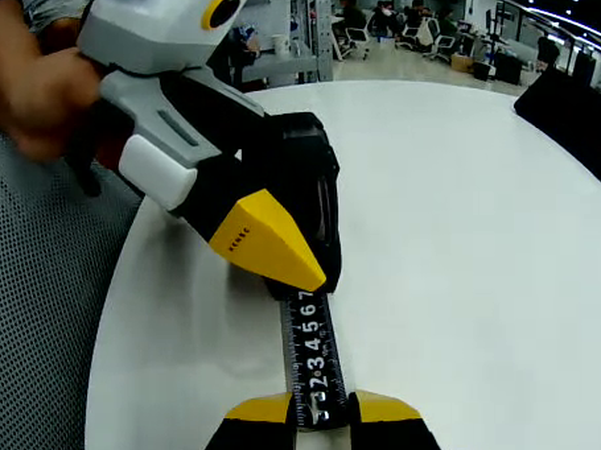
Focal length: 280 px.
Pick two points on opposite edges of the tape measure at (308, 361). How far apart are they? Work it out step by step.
Physical size ~ 2.4 cm
Edge pixels: (287, 365), (338, 356)
Size in pixels = sqrt((338 - 287)**2 + (365 - 356)**2) = 52 px
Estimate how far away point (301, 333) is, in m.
0.137
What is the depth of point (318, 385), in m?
0.116
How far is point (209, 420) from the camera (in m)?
0.119
